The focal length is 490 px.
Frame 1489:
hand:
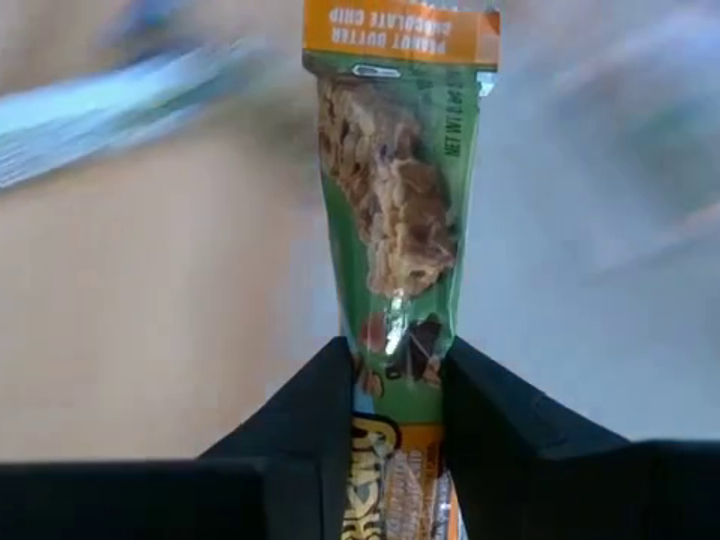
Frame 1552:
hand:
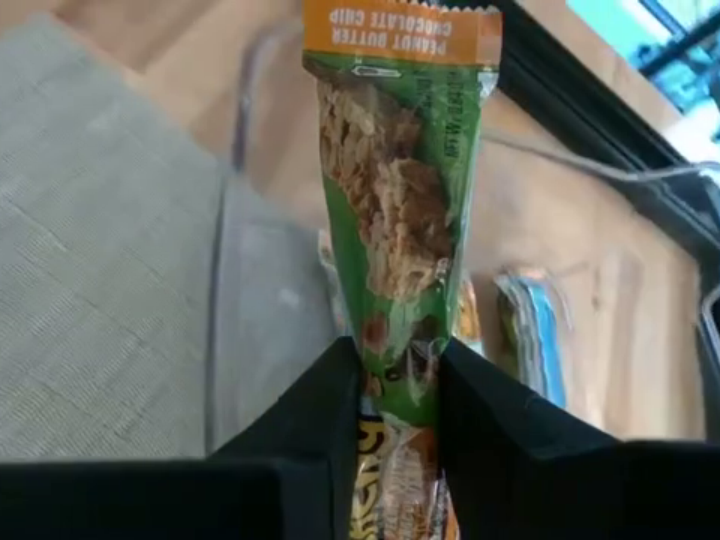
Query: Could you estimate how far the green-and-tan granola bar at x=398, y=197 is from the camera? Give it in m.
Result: 0.093 metres.
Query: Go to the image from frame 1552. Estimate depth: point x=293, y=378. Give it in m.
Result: 0.203 metres.
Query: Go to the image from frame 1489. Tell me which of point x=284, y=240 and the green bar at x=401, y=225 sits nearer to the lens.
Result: The green bar at x=401, y=225.
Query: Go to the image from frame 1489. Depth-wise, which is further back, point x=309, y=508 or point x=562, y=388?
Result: Point x=562, y=388.
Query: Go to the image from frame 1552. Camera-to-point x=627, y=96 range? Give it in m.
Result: 0.436 metres.
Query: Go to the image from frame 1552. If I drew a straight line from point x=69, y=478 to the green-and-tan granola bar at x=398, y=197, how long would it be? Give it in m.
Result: 0.071 metres.
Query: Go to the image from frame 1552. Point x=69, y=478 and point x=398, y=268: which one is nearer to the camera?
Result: Point x=69, y=478.
